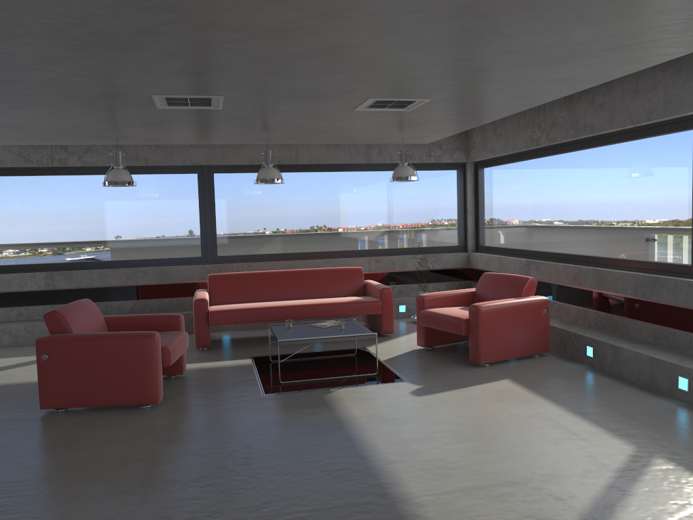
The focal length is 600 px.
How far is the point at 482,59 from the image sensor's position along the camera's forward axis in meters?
3.94

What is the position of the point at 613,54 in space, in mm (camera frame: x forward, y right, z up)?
(3924, 1746, 1343)

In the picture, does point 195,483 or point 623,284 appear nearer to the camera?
point 195,483

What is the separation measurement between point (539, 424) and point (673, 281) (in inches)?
85.1

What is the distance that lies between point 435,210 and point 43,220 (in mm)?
5995

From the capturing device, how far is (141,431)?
186 inches

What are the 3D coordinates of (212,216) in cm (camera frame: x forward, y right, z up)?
(912, -203, 66)

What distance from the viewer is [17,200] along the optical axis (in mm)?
8550

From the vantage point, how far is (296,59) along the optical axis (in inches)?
150

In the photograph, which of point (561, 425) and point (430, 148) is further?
point (430, 148)

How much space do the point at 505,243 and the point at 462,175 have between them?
4.95 feet

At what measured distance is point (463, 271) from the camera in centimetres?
1000

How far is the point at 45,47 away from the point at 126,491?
265cm

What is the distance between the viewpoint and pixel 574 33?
3.43 metres

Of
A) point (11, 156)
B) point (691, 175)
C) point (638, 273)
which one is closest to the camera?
point (691, 175)

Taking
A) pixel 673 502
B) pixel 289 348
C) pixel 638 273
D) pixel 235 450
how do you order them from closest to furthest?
pixel 673 502 < pixel 235 450 < pixel 638 273 < pixel 289 348

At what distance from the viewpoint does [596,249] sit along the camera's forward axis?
7.01 metres

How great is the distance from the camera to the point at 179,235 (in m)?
9.08

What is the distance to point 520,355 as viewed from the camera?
6.55m

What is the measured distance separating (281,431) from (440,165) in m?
6.34

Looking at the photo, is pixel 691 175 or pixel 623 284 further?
pixel 623 284

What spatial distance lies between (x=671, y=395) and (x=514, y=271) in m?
3.52

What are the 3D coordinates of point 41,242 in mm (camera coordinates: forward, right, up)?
(8655, -4397, 249)
